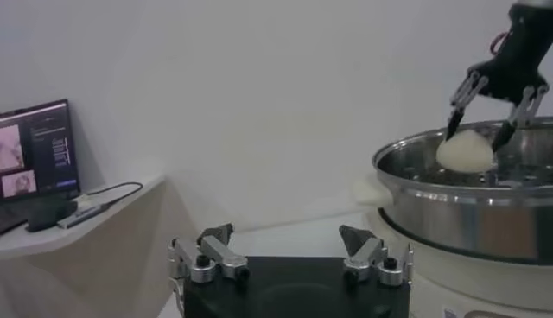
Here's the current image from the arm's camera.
Give the depth of the surface at (x=23, y=180) relative to the camera. -> 74.6 cm
Give the depth of the surface at (x=28, y=191) relative to the camera. -> 74.5 cm
Give the depth of the surface at (x=28, y=130) relative to the camera. -> 74.7 cm
Give the depth of the surface at (x=183, y=106) relative to the camera. -> 72.2 cm
